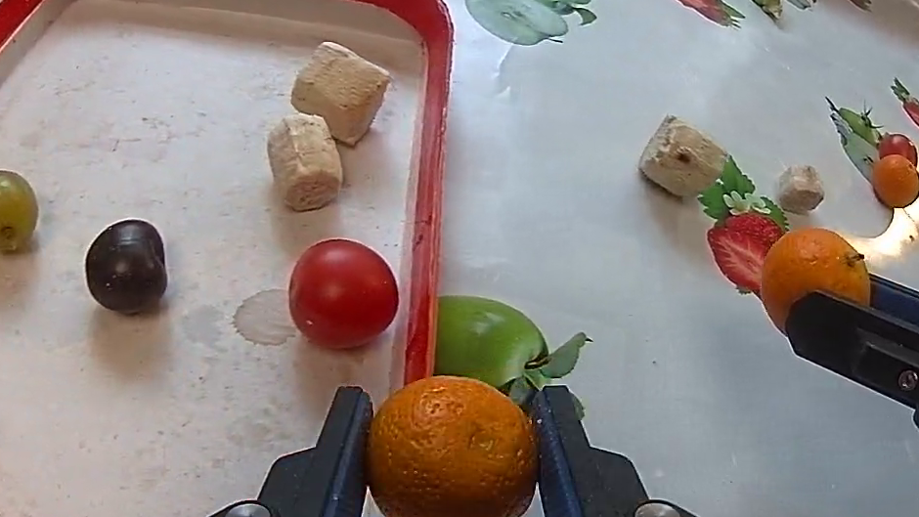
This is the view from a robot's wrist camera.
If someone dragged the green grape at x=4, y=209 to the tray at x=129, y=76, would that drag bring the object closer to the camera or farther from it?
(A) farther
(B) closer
A
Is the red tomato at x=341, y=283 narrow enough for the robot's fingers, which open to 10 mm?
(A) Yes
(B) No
B
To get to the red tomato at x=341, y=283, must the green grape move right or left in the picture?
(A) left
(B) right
B
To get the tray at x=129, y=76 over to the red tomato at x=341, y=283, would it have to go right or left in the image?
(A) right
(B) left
A
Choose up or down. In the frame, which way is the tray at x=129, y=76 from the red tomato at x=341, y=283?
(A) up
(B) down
A
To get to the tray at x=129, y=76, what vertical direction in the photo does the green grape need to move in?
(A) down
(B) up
B
